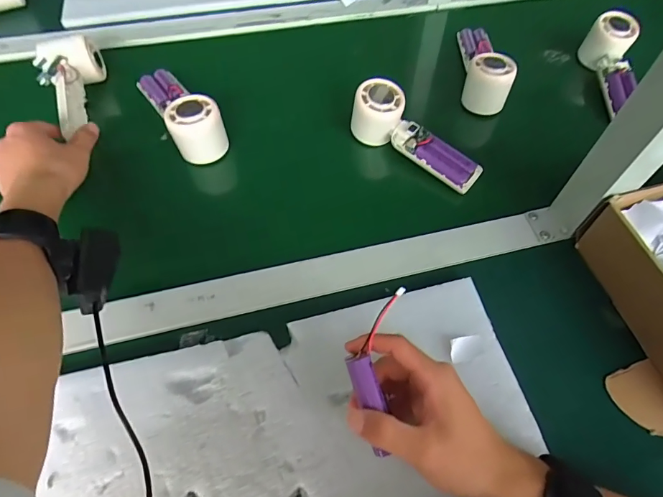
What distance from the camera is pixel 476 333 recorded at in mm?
351

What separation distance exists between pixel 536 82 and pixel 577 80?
6.3cm

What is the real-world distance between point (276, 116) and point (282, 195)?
0.413ft

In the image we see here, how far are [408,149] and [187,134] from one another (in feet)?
0.788

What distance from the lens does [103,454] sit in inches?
12.60

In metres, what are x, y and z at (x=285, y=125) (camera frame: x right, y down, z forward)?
(-0.073, -0.198, 0.666)

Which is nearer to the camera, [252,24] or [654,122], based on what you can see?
[654,122]

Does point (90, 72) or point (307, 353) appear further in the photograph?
point (90, 72)

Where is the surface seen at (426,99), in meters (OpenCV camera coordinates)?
(0.187, -0.292, 0.790)

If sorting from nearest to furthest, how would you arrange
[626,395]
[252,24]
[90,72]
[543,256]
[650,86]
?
[650,86], [626,395], [543,256], [90,72], [252,24]

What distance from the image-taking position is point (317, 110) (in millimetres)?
652

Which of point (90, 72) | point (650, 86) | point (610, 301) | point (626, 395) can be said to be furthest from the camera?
point (90, 72)

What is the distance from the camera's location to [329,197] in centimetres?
67.6

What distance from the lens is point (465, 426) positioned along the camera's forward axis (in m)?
0.264

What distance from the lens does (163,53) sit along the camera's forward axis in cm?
60.7

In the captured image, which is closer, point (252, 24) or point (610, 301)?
point (610, 301)

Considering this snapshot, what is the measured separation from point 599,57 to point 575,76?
40 mm

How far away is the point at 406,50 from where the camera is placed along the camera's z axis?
2.255 feet

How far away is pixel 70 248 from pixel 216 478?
0.215 metres

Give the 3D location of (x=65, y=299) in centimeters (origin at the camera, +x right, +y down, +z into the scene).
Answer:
(-20.8, 4.0, 33.7)

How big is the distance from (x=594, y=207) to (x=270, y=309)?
1.044 ft

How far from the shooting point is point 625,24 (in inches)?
20.54

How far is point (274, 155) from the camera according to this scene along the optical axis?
677 millimetres
